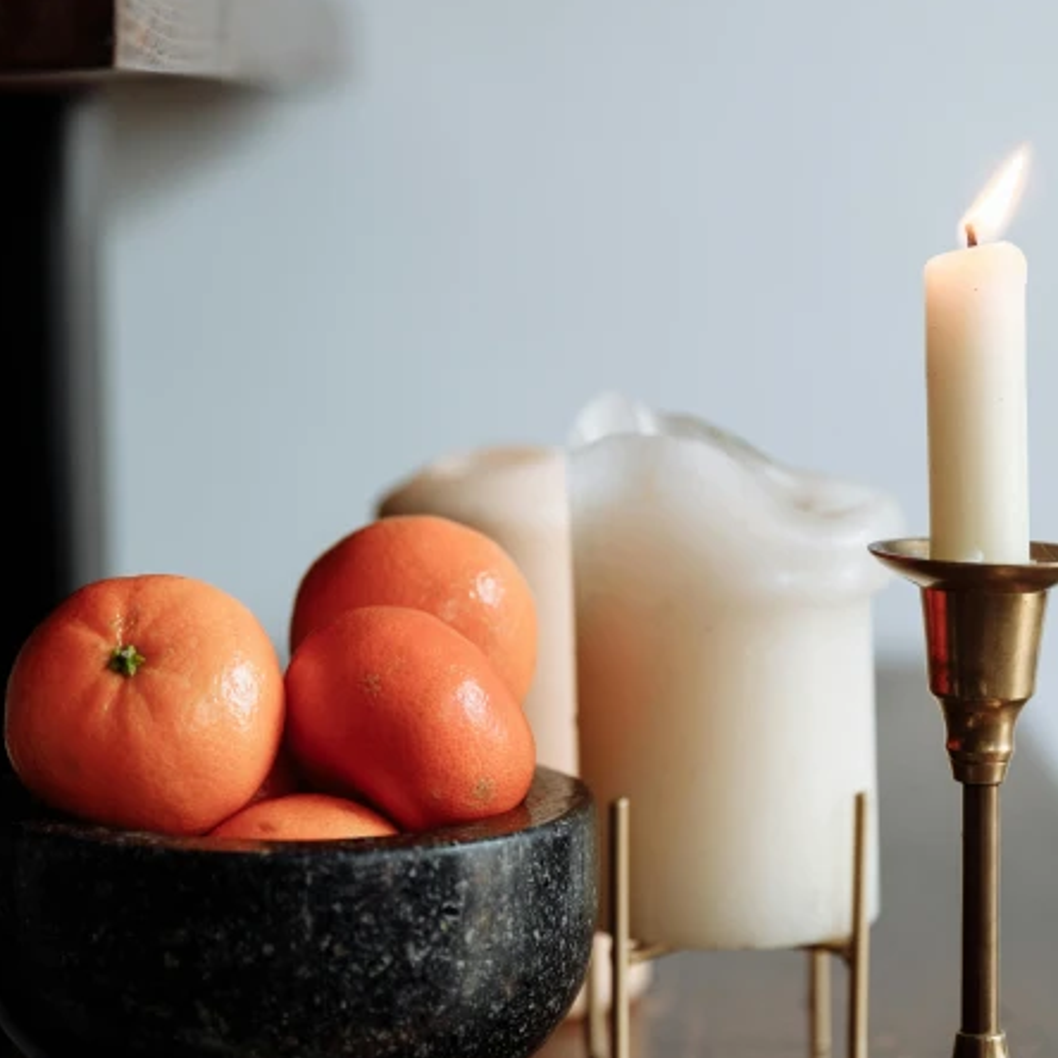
Depth-wise, the metal wire candle stand at (818, 968) or the orange fruit at (146, 704): which comes first?
Answer:
Should be the orange fruit.
Depth-wise, the white pillar candle at (727, 680) or the black stone bowl at (279, 1004): which comes first?
Answer:
Should be the black stone bowl.
Estimate the distance between the camera and the white taper candle at (978, 389).
Answer:
The white taper candle at (978, 389) sits about 71.4 cm away.
What's the distance from my viewpoint to point (48, 773)?
Answer:
Looks like 72.1 cm.
From where this photo was taken, how far away is point (990, 470)?
Answer:
71.3 cm.
Tell me the distance from the camera to point (380, 754).
Answer:
Its depth is about 72.2 cm.
I'd like the distance from the camera to point (327, 861).
Answer:
About 69.5 cm from the camera.
